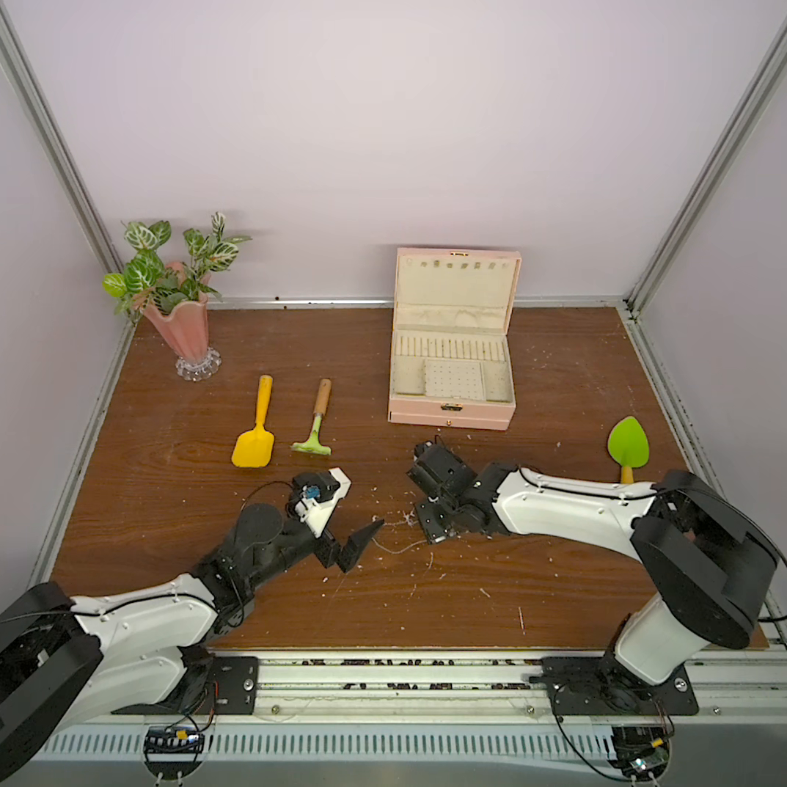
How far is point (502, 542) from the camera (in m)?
0.888
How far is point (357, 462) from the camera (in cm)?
98.0
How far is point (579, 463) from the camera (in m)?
0.983
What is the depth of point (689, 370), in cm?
116.1
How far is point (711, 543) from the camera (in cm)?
48.6
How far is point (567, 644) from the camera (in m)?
0.784
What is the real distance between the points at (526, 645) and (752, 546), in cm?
41.8
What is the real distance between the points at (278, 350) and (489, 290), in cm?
46.7
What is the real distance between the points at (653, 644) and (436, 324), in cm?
65.0
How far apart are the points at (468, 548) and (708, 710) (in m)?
0.375
